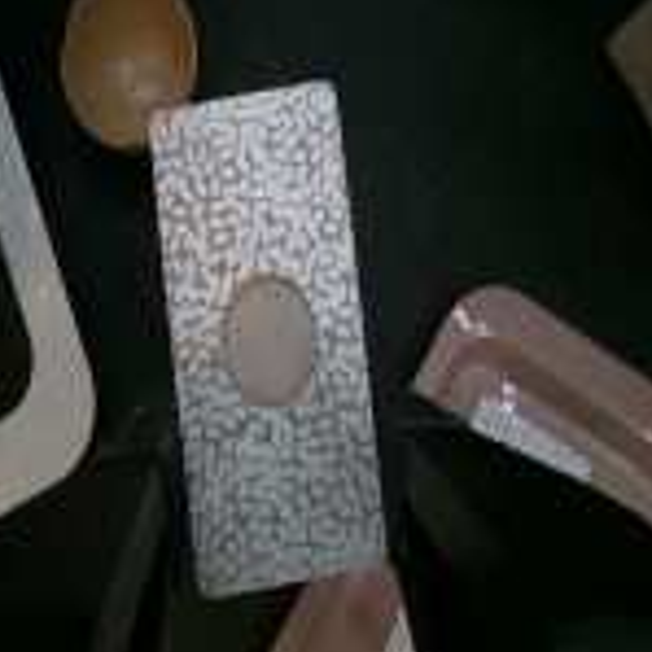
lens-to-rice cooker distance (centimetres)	Can't see any rice cooker.
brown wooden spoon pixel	column 120, row 50
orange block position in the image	No orange block in view.
